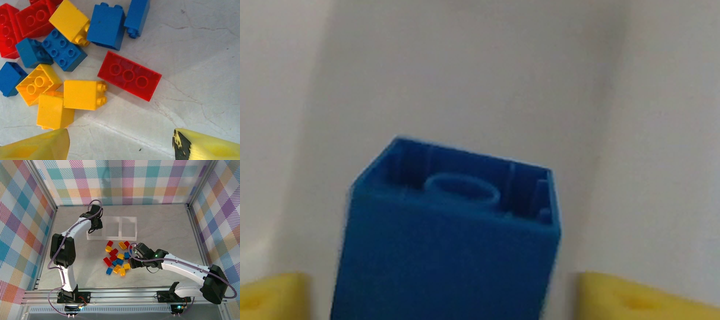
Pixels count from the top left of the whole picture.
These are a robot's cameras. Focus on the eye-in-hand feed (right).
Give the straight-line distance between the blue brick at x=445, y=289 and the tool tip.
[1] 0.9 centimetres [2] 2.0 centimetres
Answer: [1] 0.9 centimetres
